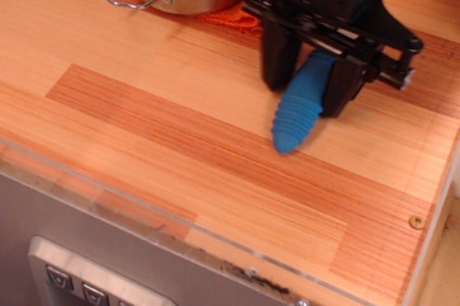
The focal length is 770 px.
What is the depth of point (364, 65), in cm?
40.0
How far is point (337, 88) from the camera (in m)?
0.42
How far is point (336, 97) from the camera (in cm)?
42.2
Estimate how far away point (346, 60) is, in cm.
40.4
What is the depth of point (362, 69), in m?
0.40
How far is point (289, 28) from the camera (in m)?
0.43
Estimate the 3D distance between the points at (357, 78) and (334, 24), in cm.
3.1
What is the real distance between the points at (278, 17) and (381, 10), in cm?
5.4
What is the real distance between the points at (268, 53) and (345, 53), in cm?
4.4
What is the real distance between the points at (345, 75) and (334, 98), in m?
0.02
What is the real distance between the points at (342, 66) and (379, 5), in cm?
3.9
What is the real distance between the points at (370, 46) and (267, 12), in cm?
5.8
